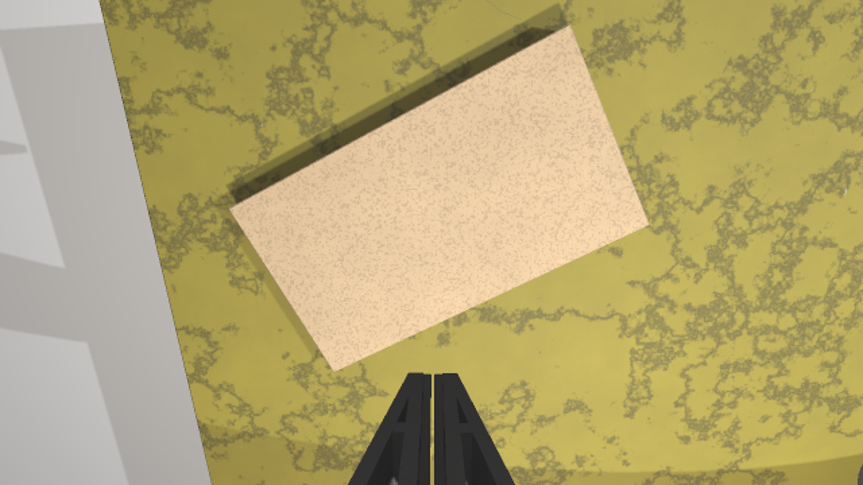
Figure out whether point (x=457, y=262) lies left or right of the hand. I'm going with right.
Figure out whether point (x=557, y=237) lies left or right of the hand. I'm going with right.
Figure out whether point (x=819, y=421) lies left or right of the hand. I'm going with right.
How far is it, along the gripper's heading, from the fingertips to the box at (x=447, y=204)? 19.0 centimeters along the approach axis.
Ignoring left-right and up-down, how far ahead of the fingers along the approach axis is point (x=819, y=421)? I'd say 22.3 centimeters.
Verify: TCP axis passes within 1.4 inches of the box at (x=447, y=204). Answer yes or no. Yes.
